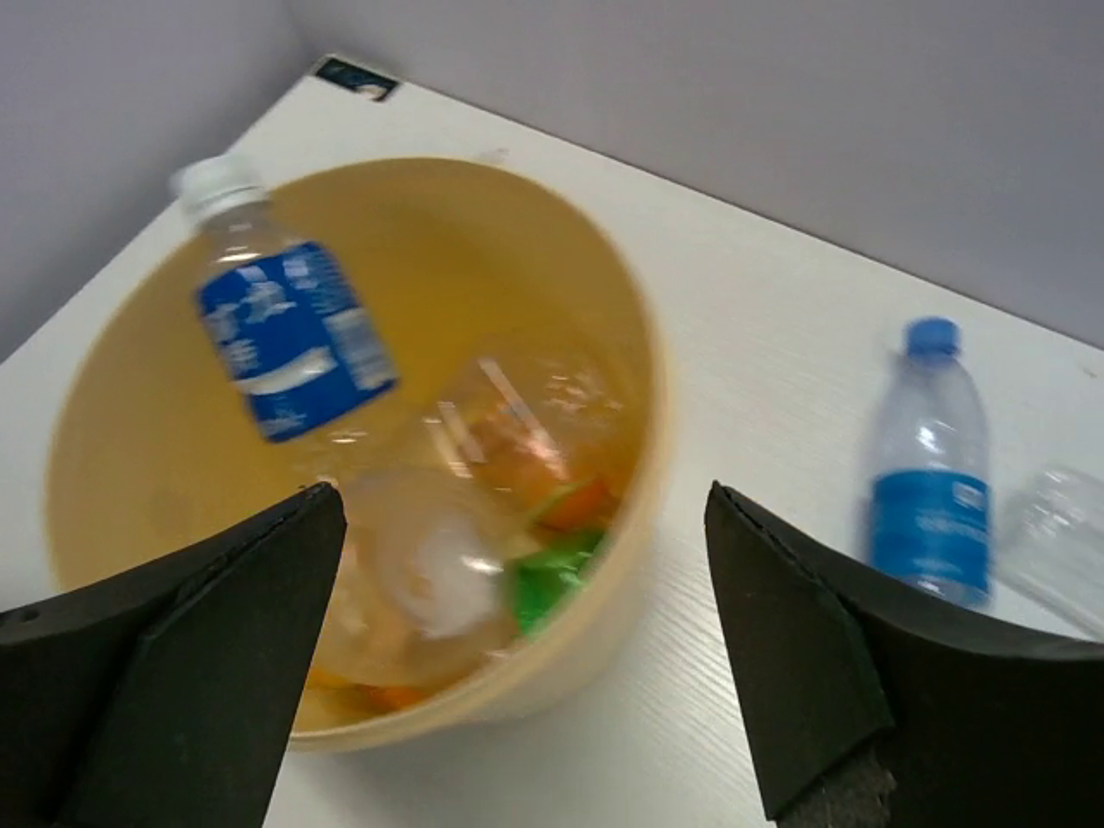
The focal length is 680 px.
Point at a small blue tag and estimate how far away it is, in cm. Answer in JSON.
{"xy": [294, 335], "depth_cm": 26.6}
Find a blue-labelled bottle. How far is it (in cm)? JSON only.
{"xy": [928, 504], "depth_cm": 37.2}
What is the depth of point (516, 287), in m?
0.32
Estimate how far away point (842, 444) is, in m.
0.46
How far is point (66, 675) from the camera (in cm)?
6.6
